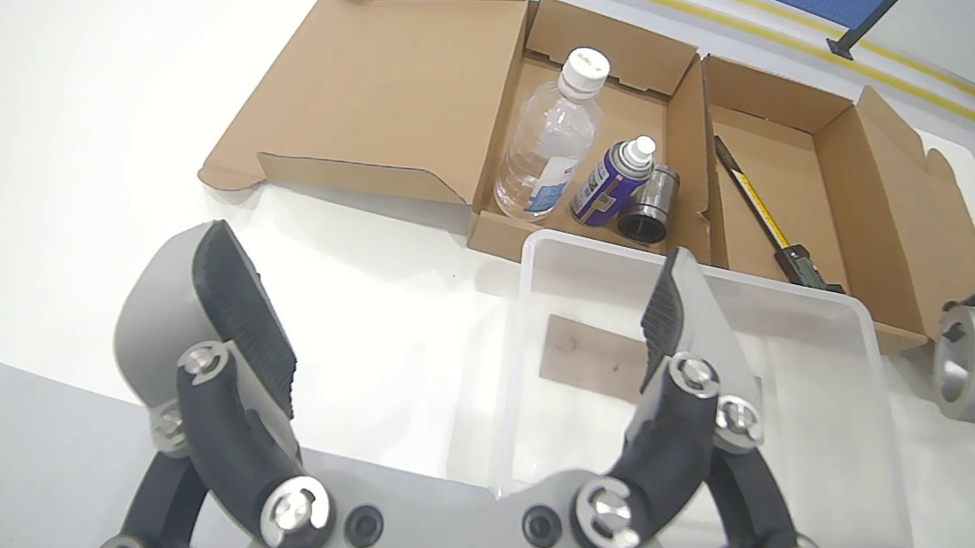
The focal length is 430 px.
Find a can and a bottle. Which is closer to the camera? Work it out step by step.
Can: pixel (643, 219), depth ~ 41.1 cm
Bottle: pixel (557, 122), depth ~ 31.9 cm
Depths: 31.9 < 41.1
Closer: bottle
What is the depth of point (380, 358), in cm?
35.8
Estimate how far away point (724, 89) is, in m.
0.540
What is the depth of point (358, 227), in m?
0.411
